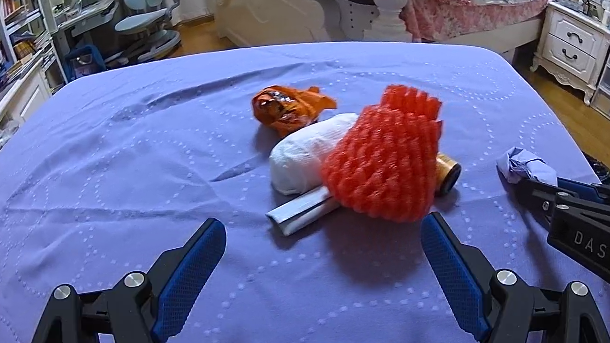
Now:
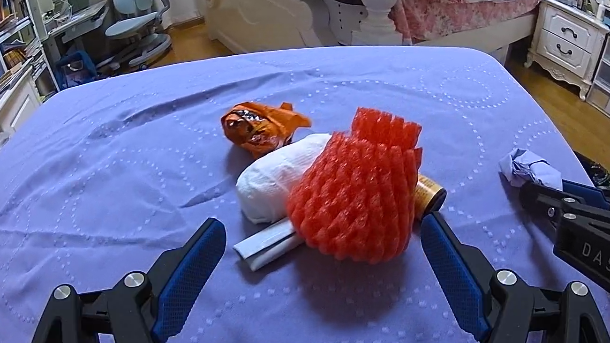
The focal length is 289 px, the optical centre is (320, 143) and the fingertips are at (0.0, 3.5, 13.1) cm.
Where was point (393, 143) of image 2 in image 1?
[419, 113]
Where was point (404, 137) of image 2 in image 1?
[428, 110]
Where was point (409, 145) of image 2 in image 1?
[432, 116]
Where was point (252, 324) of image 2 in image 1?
[284, 287]
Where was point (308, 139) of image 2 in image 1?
[337, 117]
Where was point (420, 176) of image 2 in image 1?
[438, 152]
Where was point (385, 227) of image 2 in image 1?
[412, 188]
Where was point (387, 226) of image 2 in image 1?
[414, 186]
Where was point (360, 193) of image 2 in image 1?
[392, 155]
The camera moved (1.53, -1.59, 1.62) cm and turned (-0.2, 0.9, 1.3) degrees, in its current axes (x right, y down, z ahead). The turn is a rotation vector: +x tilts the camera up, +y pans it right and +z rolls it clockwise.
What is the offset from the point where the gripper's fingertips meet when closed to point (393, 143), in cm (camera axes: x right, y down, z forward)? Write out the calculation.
In image 1: (419, 113)
Lens distortion: small
Without the rotation = (419, 113) rotated by (0.2, -0.9, -1.3) degrees = (413, 110)
Shift in y = 110 - 143 = -33 px
Pixels from centre = 110 - 143 = -33 px
Depth = (focal length × move down - pixels from centre × move ahead) / shift = (289 × (-1.59) - (-33) × 1.62) / (-33) = (-459.51 - (-53.46)) / (-33) = -406.05 / (-33) = 12.3 cm
Right of the camera = (x - centre x) × depth / focal length = (393 - 320) × 12.3 / 289 = 3.1 cm
Down from the camera = (y - centre y) × depth / focal length = (143 - 143) × 12.3 / 289 = 0.0 cm
From the fingertips = (right, down, depth) - fingertips = (3.1, 0.0, 12.3) - (0.0, 3.5, 13.1) = (3.1, -3.5, -0.8) cm
Between the fingers? no
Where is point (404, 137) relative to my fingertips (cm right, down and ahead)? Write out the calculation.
In image 1: (428, 110)
Lens distortion: too large to triangulate
Estimated depth ≈ 12.1 cm
Right of the camera = (x - centre x) × depth / focal length = (404 - 320) × 12.1 / 289 = 3.5 cm
Down from the camera = (y - centre y) × depth / focal length = (137 - 143) × 12.1 / 289 = -0.3 cm
From the fingertips = (right, down, depth) - fingertips = (3.5, -0.3, 12.1) - (0.0, 3.5, 13.1) = (3.5, -3.8, -1.0) cm
Between the fingers? no
